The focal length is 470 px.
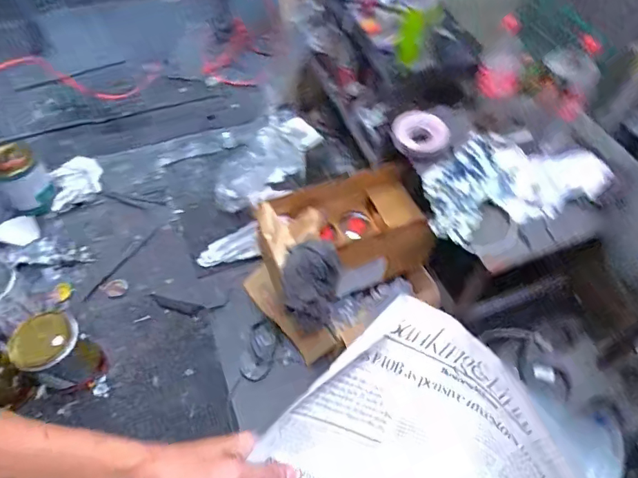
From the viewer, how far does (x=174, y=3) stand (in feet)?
8.445

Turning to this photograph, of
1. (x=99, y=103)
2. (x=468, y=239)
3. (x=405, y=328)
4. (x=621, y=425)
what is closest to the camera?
(x=405, y=328)

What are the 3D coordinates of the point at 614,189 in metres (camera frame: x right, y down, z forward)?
(0.691, -0.116, 1.054)

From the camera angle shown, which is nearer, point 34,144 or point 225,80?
point 34,144

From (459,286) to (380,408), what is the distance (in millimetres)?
1004

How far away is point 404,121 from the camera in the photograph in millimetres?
1208

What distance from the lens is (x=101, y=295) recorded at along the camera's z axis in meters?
1.574

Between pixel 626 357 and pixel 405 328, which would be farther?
pixel 626 357

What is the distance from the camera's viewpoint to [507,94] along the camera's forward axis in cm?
126.9

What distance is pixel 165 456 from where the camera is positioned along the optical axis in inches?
16.20

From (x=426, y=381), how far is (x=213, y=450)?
21.5 cm

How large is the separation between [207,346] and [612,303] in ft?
3.910

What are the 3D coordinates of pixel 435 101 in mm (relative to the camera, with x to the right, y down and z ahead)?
(349, -411, 1390)

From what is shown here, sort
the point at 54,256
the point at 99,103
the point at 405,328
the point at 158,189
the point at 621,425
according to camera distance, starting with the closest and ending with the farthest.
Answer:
the point at 405,328 → the point at 621,425 → the point at 54,256 → the point at 158,189 → the point at 99,103

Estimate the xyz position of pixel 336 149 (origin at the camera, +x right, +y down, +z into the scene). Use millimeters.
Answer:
(66, -329, 1744)

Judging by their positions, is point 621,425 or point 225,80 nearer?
point 621,425

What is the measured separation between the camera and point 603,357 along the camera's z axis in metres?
1.268

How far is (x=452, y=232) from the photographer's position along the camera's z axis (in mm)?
1087

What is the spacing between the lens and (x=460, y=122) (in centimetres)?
136.7

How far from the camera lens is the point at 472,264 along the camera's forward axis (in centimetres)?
136.6

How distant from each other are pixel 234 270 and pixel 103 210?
22.79 inches

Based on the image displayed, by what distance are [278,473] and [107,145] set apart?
6.187ft

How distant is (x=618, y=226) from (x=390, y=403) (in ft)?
2.906
